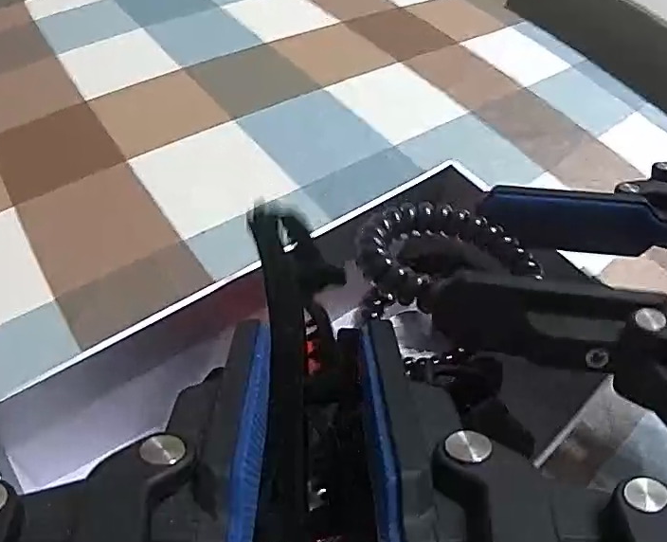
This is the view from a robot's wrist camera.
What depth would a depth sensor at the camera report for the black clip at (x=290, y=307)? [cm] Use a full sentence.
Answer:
The black clip at (x=290, y=307) has a depth from the camera of 12.6 cm.
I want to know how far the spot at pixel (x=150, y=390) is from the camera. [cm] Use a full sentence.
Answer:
From where the picture was taken, the spot at pixel (x=150, y=390) is about 17.5 cm away.
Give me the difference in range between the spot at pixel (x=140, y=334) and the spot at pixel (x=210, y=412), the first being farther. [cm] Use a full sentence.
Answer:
The spot at pixel (x=140, y=334) is farther from the camera than the spot at pixel (x=210, y=412) by 6.1 cm.
